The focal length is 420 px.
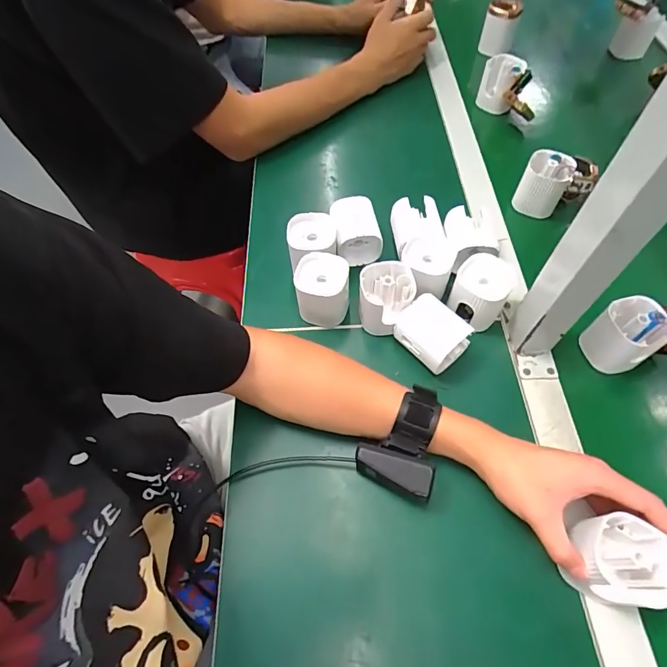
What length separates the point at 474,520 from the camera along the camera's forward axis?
354mm

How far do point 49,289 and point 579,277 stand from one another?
0.382m

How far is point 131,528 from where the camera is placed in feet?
0.969

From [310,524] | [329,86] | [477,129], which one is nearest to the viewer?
[310,524]

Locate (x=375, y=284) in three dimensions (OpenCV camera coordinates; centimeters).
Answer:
(4.8, -5.5, 46.7)

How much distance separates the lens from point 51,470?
246 millimetres

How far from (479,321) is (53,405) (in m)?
0.388

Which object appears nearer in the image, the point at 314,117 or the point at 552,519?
the point at 552,519

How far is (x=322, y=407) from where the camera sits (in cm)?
38.0

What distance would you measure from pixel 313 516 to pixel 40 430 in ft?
0.762

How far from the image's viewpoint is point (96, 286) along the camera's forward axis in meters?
0.267

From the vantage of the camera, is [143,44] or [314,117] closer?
[143,44]

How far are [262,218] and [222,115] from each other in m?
0.157

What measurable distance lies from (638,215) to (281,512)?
1.201 feet

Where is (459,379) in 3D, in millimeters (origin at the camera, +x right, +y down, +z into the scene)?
(133, 48, 442)

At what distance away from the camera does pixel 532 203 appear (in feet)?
1.825

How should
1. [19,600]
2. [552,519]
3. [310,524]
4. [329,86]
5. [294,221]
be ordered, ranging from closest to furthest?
[19,600]
[552,519]
[310,524]
[294,221]
[329,86]

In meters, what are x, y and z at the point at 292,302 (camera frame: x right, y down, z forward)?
(-0.055, -0.042, 0.563)

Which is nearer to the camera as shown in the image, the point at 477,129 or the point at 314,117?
the point at 314,117

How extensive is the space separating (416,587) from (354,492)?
9.0 centimetres

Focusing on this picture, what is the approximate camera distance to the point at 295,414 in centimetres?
38.9

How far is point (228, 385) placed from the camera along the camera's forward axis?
1.219ft

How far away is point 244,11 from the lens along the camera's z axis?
87.0 centimetres
